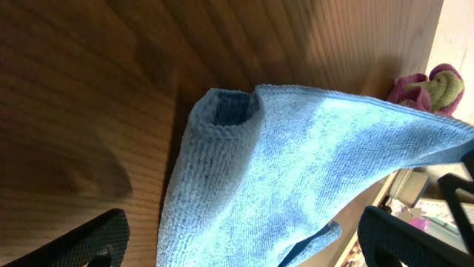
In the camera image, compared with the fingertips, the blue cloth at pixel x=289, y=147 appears higher.
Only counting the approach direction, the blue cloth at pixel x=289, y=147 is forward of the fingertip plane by 3.1 inches.
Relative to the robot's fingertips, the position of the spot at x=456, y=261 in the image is lower.
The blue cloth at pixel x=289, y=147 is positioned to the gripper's right.
